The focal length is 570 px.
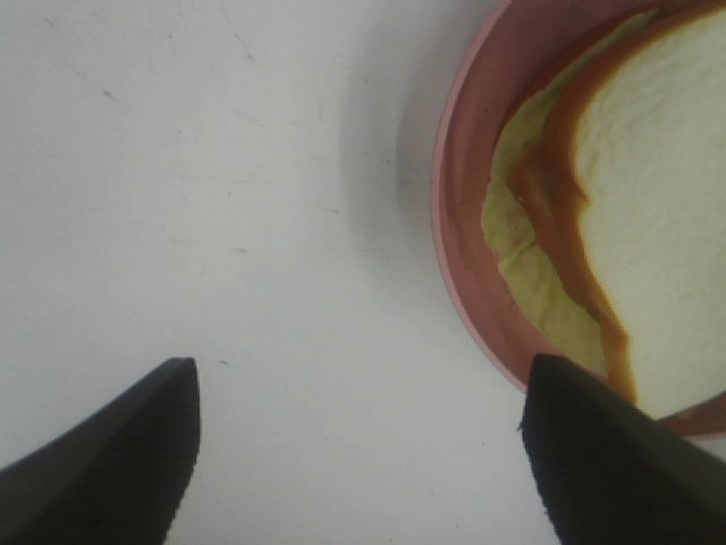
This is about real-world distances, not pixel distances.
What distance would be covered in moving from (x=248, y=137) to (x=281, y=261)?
55 mm

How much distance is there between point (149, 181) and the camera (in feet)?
0.795

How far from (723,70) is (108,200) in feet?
0.774

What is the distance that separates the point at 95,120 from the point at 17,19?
46 mm

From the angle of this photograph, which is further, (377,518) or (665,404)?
(377,518)

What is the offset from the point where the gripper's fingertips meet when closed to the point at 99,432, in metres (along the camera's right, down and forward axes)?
(-0.040, -0.004, -0.035)

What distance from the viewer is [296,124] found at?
0.778ft

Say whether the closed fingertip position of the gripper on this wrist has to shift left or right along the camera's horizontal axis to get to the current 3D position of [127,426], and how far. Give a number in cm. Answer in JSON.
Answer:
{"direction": "left", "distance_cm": 3.6}

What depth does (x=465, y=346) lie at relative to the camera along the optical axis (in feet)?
0.871

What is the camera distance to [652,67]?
0.604 feet

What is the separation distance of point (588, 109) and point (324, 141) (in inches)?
4.09

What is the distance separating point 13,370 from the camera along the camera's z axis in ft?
0.865

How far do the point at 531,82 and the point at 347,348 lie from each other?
14.0 centimetres

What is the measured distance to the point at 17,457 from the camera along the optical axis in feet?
0.902

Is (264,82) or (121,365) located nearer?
(264,82)

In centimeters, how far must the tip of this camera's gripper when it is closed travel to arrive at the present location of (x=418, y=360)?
15.0

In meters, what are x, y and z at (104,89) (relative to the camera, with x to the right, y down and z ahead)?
(-0.105, -0.066, 0.232)

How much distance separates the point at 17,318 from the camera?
25.7cm

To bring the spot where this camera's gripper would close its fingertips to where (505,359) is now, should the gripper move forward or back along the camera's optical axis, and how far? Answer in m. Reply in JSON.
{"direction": "forward", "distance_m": 0.112}

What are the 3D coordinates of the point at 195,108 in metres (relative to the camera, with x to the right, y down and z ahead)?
(-0.069, -0.059, 0.235)

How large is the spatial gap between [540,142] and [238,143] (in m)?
0.121

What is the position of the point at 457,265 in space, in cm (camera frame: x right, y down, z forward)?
(3.9, 0.6, 23.6)

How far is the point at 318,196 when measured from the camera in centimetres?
24.6

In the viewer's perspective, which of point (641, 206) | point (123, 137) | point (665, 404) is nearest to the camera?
point (641, 206)

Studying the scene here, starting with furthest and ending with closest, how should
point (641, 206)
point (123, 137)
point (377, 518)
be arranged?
point (377, 518) → point (123, 137) → point (641, 206)

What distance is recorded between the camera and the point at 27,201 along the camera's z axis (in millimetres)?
243

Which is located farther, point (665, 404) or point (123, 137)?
point (123, 137)
